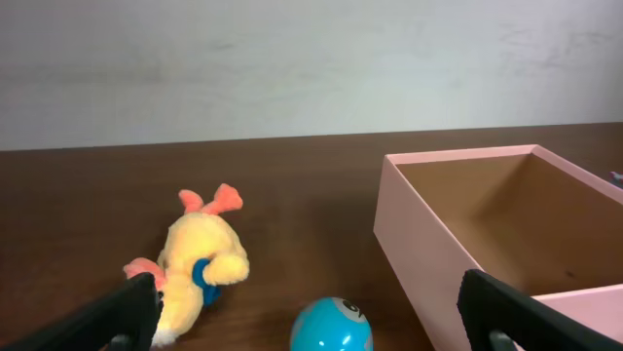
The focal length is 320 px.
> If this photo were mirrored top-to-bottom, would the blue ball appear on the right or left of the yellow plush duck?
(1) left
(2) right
2
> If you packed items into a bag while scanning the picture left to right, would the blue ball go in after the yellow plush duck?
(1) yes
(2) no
1
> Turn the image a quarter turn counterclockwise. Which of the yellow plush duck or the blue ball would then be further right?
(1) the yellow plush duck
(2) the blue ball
2
